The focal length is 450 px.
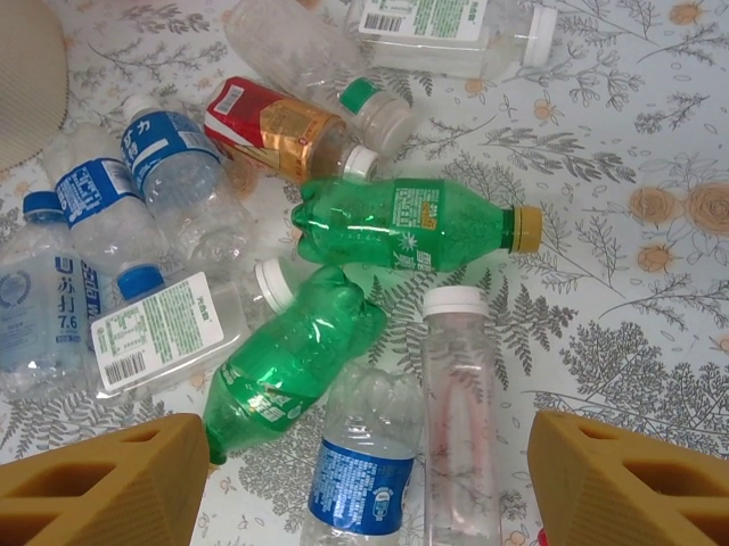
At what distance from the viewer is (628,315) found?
29.4cm

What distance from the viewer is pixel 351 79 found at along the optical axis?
333mm

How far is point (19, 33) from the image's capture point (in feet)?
1.293

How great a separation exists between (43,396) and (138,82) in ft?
0.962

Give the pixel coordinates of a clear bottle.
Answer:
(461, 398)

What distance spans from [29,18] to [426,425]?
502 millimetres

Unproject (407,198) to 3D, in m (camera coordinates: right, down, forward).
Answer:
(0.026, -0.046, 0.279)

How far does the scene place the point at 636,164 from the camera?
1.047 feet

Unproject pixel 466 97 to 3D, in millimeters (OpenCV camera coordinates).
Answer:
(81, -140, 359)

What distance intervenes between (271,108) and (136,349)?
19.3 centimetres

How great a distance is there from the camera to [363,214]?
0.285 metres

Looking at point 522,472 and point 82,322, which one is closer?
point 522,472

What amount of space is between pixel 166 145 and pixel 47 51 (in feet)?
0.728

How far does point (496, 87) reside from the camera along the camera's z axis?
0.356 m

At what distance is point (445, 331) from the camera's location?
0.858ft

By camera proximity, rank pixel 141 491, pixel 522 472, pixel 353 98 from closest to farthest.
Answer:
pixel 141 491 → pixel 522 472 → pixel 353 98

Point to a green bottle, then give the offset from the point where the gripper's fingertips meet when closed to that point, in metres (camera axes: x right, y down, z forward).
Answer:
[291, 364], offset (-0.045, 0.021, 0.176)

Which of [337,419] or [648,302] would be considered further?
[648,302]

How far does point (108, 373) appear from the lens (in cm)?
30.5
